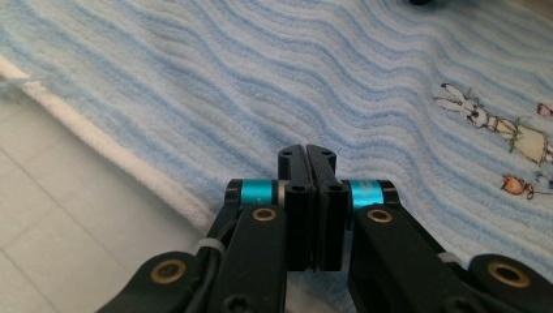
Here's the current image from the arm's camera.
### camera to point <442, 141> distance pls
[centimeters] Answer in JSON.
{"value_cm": 13.5}

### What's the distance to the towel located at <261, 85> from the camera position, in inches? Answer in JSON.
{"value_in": 5.4}

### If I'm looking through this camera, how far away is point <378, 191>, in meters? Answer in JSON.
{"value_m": 0.083}

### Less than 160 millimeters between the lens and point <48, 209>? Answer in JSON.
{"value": true}

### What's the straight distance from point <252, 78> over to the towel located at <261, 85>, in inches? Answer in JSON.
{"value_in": 0.3}

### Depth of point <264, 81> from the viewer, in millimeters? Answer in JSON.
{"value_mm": 138}

